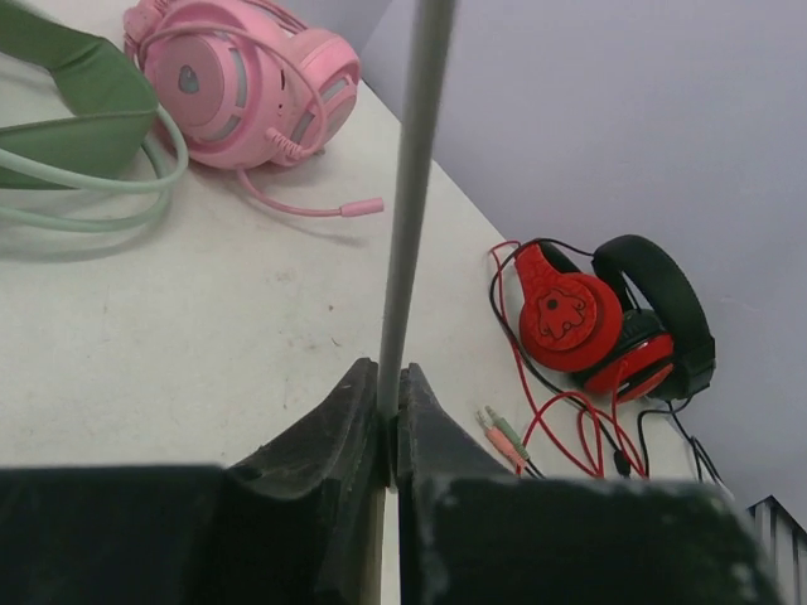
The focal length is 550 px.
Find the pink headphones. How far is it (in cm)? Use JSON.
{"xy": [254, 76], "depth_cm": 32.6}
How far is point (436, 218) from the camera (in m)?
0.55
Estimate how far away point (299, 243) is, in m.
0.39
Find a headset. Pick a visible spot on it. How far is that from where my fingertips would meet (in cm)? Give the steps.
Where the fingertips would meet: at (390, 371), depth ≈ 14.9 cm
Headset: at (637, 352), depth ≈ 44.4 cm
Forward = object depth − fingertip depth = 44.4 − 14.9 = 29.5 cm
Right of the fingertips ≈ 19.1 cm
Down from the fingertips ≈ 1.8 cm
Distance = √(forward² + right² + down²) = √(29.5² + 19.1² + 1.8²) = 35.2 cm
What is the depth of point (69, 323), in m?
0.25
